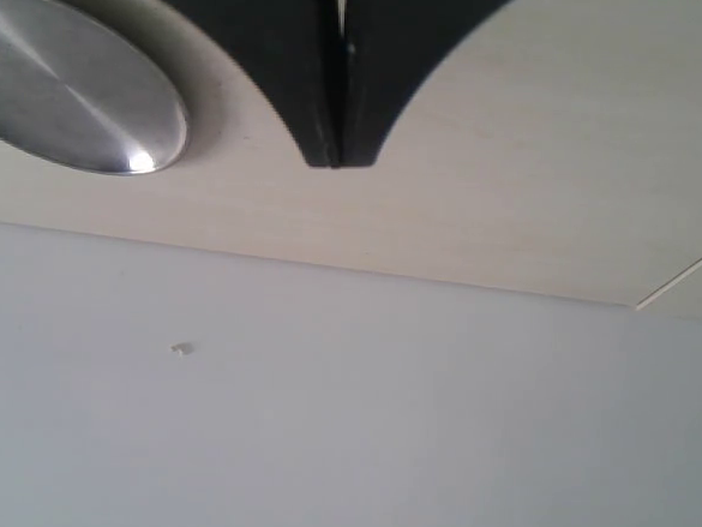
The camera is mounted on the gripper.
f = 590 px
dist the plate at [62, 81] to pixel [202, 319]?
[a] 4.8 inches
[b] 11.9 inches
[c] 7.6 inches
[b]
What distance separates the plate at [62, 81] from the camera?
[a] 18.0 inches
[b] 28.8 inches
[a]
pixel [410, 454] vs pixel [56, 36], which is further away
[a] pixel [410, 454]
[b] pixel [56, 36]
[a]
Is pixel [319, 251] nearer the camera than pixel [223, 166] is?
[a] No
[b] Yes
[a]
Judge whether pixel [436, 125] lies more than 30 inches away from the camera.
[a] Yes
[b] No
[b]
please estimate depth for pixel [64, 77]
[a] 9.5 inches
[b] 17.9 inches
[b]
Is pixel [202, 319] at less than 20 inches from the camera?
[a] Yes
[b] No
[b]
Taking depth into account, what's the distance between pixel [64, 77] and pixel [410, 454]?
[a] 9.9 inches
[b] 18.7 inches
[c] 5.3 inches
[b]
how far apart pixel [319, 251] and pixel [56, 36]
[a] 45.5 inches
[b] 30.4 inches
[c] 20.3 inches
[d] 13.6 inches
[d]
